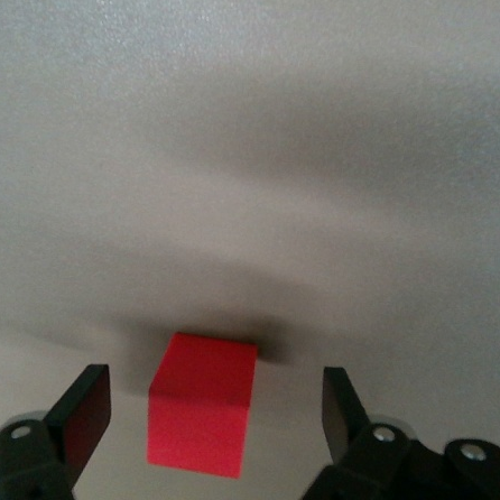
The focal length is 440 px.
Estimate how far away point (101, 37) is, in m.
0.128
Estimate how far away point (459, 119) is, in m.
0.124
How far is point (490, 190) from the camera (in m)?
0.130
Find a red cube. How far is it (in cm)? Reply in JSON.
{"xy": [202, 404], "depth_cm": 13.7}
